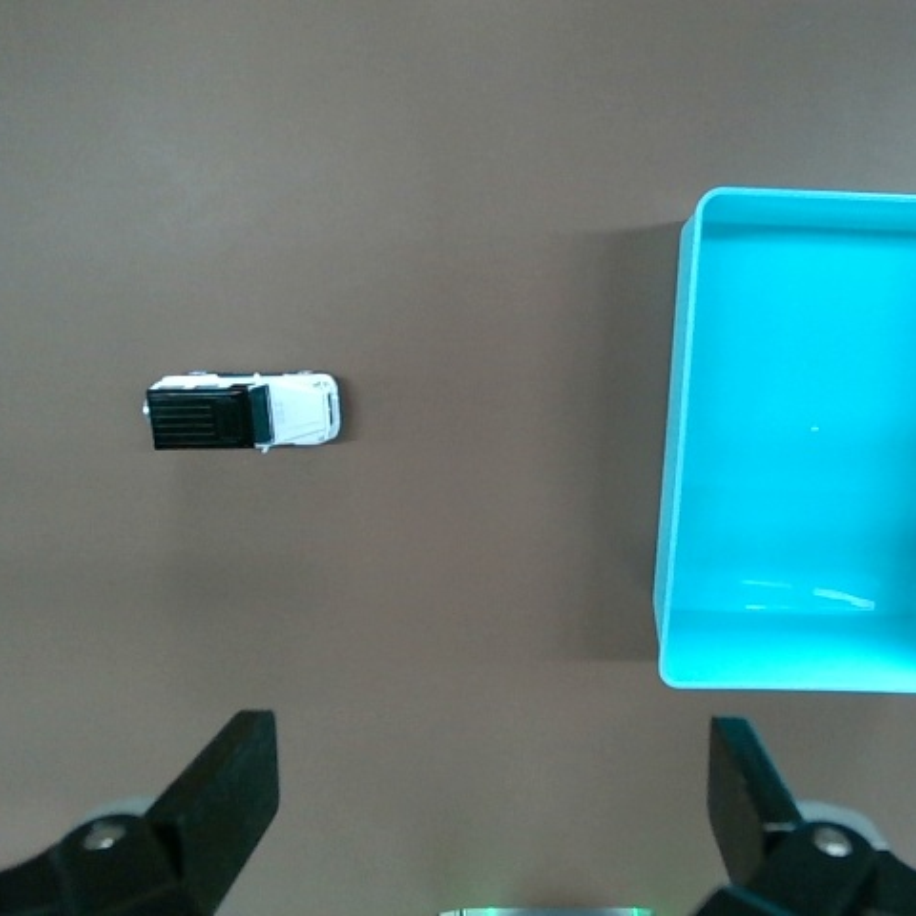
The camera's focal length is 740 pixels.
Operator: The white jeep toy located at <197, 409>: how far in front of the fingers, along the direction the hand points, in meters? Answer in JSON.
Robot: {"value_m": 0.337}
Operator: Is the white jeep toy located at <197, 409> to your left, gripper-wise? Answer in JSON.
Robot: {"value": true}
